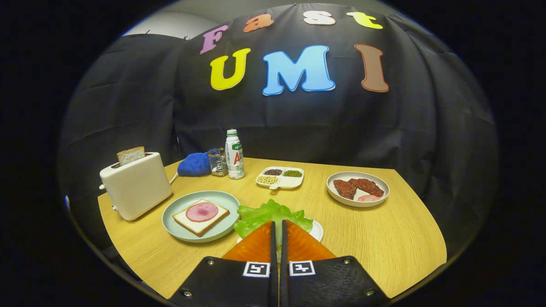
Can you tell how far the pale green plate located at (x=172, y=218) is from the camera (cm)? It's about 27.3 centimeters away.
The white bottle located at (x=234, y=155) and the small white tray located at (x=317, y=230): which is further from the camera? The farther one is the white bottle.
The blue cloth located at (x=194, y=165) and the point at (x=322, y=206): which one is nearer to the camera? Closer: the point at (x=322, y=206)
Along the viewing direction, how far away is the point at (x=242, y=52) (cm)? Depth: 69.6 centimeters.
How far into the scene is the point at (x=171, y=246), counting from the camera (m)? The point at (x=171, y=246) sits about 0.198 meters away.
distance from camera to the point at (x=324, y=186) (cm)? Approximately 47.1 centimeters.
